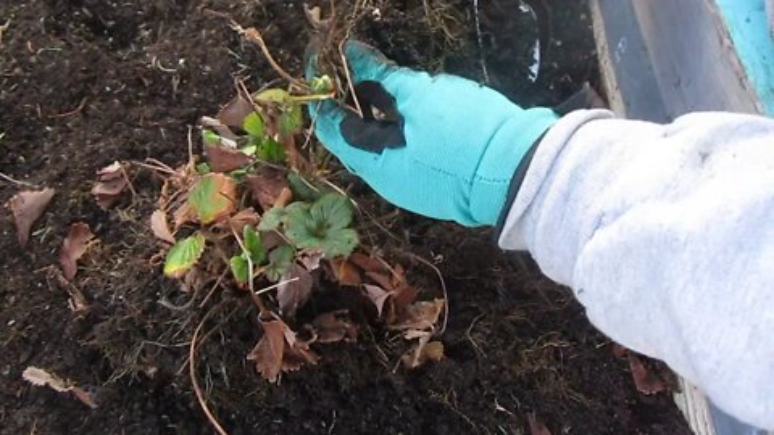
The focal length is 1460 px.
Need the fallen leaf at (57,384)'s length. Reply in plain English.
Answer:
It's about 6.3 centimeters long.
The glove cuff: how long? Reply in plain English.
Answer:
8.6 centimeters.
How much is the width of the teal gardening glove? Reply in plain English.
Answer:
About 9.6 centimeters, judging by the image.
